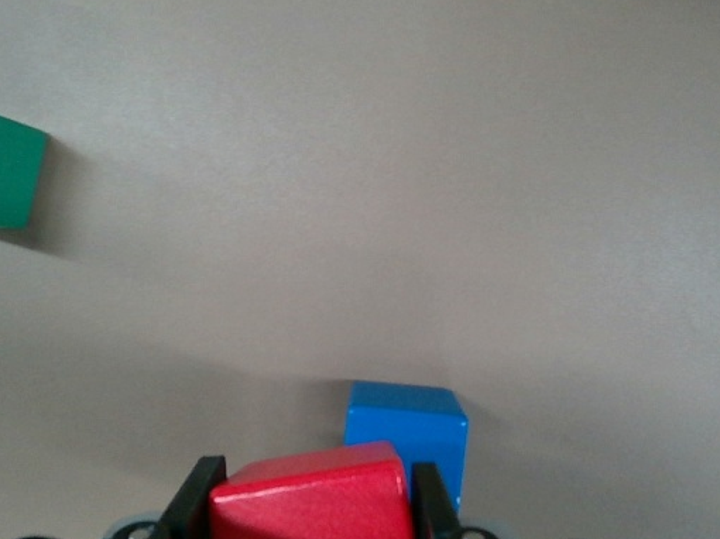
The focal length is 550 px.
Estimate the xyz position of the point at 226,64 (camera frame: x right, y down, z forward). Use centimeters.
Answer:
(-6.3, -9.7, 26.2)

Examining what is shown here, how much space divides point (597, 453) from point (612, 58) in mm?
189

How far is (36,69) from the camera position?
26.5cm

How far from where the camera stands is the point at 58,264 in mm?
267

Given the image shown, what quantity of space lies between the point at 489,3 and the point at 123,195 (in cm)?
19.6

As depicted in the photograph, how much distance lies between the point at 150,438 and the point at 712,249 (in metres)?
0.29

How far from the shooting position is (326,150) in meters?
0.26

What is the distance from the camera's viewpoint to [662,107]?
0.845 feet

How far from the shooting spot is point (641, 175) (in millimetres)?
259

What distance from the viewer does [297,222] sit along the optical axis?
0.26 metres

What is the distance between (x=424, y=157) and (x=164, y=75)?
130 mm

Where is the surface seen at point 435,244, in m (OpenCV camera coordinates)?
(0.036, -0.012, 0.262)

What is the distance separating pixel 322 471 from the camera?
137mm

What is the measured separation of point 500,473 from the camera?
264 millimetres

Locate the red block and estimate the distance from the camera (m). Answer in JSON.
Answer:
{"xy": [314, 536], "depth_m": 0.132}
